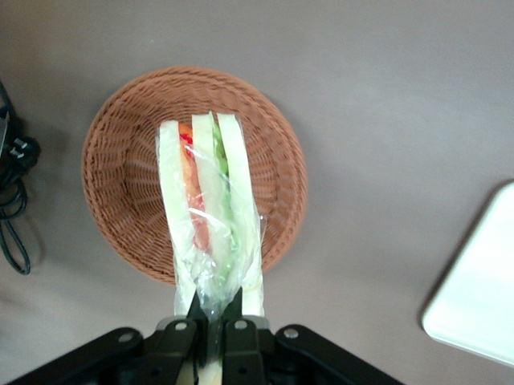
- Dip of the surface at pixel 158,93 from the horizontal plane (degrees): 60
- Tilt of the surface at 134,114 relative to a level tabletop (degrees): 63
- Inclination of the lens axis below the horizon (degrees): 73
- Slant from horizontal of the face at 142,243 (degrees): 55
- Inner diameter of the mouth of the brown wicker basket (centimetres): 26.5
